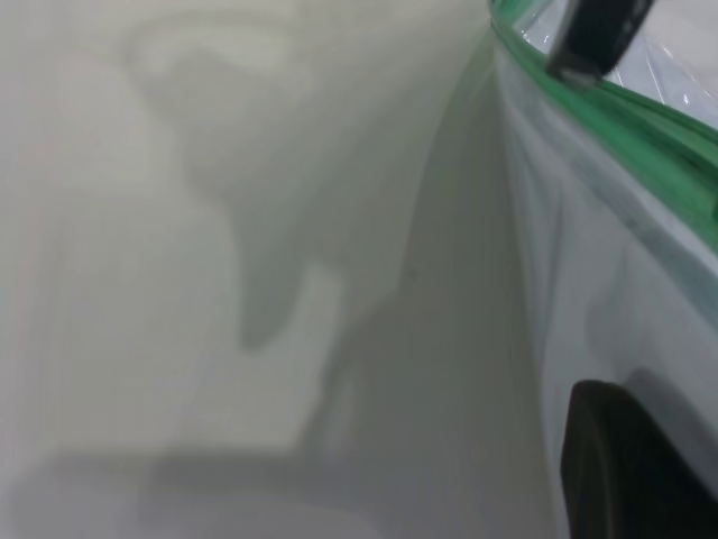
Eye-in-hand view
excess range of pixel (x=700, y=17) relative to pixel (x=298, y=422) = 13.9 cm
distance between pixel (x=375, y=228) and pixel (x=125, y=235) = 9.3 cm
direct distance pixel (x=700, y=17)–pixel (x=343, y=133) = 22.6 cm
